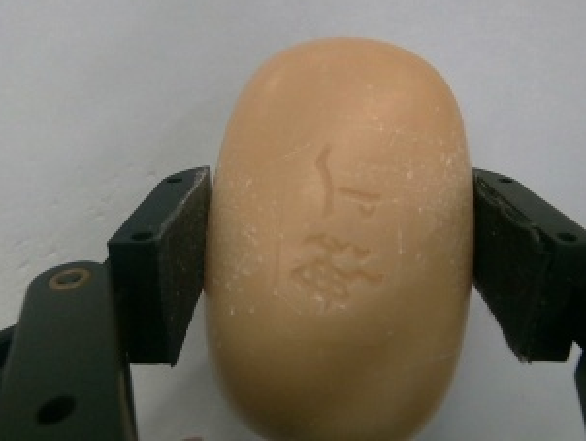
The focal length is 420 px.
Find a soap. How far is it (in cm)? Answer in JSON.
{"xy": [340, 237], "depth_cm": 8.2}
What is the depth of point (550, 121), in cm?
13.7
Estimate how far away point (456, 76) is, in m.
0.140
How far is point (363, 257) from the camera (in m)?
0.081
